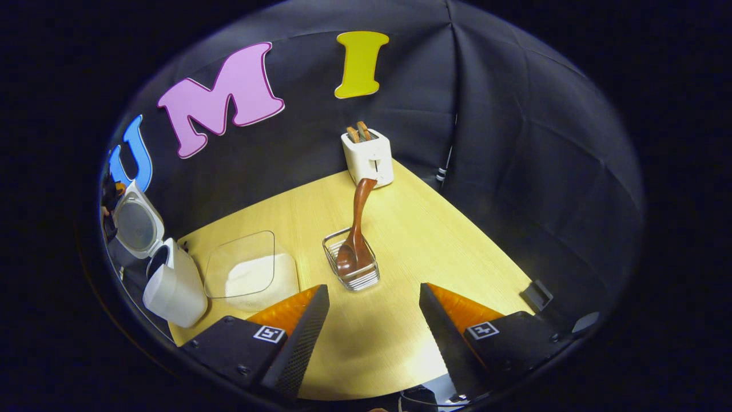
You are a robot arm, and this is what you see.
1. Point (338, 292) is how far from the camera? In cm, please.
around 33.2cm
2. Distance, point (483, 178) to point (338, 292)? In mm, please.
around 632mm
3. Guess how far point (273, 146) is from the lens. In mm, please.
around 504mm
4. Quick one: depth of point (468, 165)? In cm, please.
around 60.1cm
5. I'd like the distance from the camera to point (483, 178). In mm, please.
around 575mm
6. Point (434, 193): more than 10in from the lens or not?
yes
